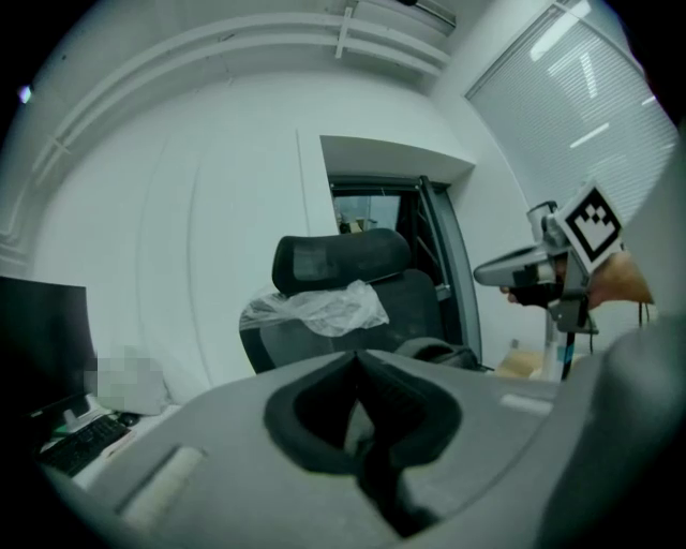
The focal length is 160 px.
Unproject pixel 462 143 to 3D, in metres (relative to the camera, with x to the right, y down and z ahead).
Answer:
(0.912, -1.052, 0.934)

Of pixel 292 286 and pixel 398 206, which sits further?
pixel 398 206

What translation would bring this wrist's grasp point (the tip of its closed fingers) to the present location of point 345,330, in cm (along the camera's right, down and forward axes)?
(-1.6, 7.1, 22.6)

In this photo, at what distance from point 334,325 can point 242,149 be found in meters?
0.814

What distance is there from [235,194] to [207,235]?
18.5cm

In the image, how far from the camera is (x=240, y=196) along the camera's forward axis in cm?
51.0

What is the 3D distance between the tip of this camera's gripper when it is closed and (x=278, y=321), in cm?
25.1

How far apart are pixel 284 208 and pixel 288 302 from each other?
15.34 inches

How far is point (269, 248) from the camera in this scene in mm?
513

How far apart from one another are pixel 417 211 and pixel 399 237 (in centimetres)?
86.2

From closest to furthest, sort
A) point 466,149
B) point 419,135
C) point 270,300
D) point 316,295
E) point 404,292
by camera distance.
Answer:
point 270,300 → point 316,295 → point 404,292 → point 419,135 → point 466,149

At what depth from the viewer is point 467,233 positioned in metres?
1.155

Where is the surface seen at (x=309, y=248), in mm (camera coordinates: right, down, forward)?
(-101, -62, 395)

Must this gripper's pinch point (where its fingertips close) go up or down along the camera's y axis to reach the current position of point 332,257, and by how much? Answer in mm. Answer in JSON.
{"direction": "up", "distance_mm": 92}

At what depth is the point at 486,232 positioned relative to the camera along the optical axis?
0.998 metres

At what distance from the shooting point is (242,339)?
0.901ft

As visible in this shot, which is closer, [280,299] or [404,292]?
[280,299]

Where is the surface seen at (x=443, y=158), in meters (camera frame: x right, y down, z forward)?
(0.624, -0.767, 0.856)

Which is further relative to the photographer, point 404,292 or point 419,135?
point 419,135

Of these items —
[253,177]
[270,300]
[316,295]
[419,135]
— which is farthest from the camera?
[419,135]

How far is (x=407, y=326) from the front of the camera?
40.3cm

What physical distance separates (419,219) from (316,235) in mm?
906

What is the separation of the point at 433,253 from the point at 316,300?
991 millimetres

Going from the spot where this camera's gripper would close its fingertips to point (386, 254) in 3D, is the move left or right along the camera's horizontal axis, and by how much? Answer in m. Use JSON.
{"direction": "right", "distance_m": 0.092}

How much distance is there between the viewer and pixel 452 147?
0.879 m

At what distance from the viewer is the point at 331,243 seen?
436 millimetres

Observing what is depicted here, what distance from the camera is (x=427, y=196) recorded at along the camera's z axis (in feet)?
3.356
